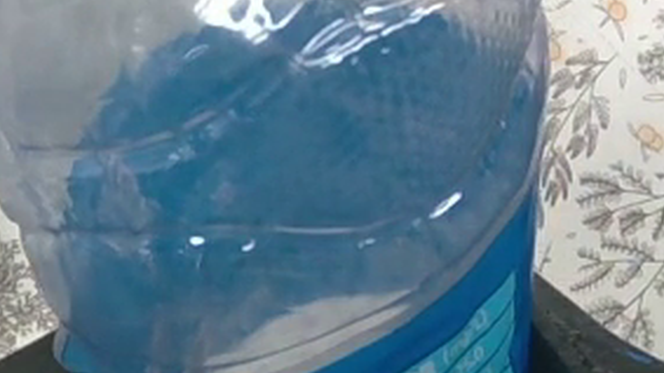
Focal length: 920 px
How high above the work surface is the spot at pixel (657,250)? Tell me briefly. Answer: Measured up from the work surface, the spot at pixel (657,250) is at 0.0cm.
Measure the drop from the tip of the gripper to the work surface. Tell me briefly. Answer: The tool tip's height over the work surface is 20.1cm.
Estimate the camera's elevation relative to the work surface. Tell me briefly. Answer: The camera is 34.2cm above the work surface.
